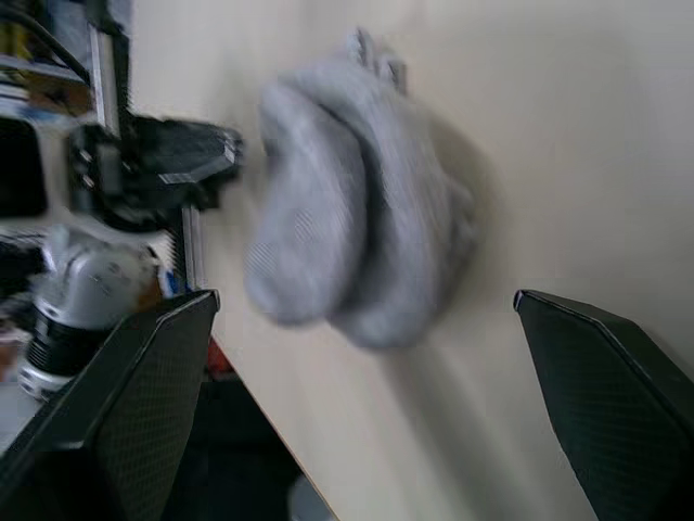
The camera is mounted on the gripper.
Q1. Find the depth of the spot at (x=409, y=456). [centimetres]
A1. about 15.4 cm

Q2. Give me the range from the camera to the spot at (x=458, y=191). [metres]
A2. about 0.110 m

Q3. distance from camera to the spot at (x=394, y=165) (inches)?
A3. about 3.9 in

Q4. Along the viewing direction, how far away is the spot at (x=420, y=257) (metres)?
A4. about 0.102 m

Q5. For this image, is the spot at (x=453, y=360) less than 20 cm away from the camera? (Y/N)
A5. Y

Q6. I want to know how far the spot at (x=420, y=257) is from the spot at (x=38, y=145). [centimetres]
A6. about 17.5 cm

